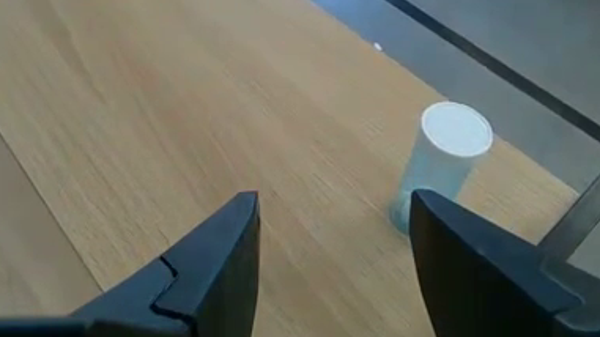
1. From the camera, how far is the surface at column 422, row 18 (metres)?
1.972m
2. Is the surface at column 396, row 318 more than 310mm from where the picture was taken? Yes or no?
no
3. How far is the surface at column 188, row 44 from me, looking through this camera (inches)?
11.2in
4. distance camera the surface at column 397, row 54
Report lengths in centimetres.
182.6cm
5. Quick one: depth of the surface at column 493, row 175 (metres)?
0.250m
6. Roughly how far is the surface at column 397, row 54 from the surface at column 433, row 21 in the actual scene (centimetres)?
27.4cm
